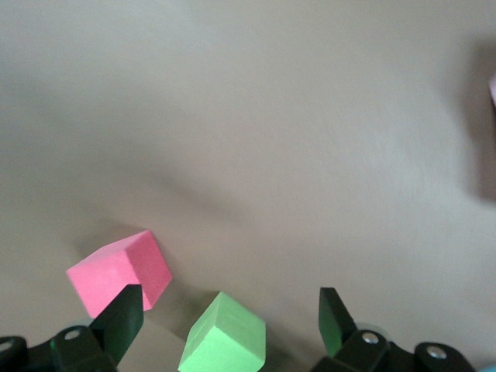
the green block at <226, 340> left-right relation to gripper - Left
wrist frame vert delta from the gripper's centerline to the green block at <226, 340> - Down 7.9 cm
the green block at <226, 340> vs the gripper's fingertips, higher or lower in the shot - Lower
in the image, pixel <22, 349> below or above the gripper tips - Below
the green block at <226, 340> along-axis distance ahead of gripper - 9.2 cm
